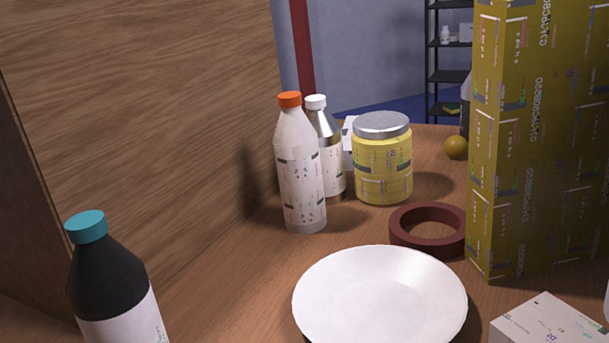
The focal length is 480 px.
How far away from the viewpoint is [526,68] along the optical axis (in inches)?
16.85

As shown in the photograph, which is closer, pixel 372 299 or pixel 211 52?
pixel 372 299

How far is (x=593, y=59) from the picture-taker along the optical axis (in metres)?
0.438

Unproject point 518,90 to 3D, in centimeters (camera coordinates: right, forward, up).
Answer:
(19.5, 43.6, 7.4)

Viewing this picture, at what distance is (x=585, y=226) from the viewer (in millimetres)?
523

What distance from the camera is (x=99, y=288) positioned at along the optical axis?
1.231 feet

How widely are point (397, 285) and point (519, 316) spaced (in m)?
0.134

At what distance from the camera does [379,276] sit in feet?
1.825

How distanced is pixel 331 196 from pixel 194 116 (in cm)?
24.1

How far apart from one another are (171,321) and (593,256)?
48.3 cm

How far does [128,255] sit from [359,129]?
372 mm

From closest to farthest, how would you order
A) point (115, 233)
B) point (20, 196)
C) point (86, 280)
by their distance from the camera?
point (86, 280)
point (20, 196)
point (115, 233)

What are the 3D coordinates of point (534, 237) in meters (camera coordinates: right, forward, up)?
(0.247, 0.514, -0.071)

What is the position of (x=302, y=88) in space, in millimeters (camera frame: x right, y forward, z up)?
(-10, 2831, 492)

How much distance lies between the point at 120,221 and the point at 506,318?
402mm

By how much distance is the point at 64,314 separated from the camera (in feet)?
1.783

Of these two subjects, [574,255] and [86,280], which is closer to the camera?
[86,280]

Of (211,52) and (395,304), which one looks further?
(211,52)

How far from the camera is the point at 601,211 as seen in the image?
51.8 cm

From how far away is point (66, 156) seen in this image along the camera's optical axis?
0.451 meters

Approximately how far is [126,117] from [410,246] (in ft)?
1.173

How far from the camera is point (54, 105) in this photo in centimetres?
43.5

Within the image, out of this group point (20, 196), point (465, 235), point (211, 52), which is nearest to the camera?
point (20, 196)
